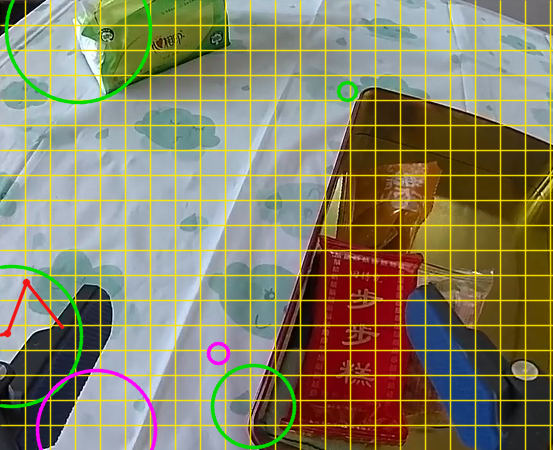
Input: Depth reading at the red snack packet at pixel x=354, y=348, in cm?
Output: Approximately 18.2 cm
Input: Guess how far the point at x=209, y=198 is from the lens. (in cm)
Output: Approximately 26.6 cm
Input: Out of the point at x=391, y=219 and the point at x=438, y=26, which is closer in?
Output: The point at x=391, y=219
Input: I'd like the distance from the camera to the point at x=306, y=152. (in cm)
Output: Approximately 29.1 cm
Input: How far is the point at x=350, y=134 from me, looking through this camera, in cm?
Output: Approximately 23.3 cm
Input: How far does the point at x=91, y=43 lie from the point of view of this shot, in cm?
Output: Approximately 29.1 cm
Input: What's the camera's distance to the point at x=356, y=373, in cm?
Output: Approximately 17.5 cm
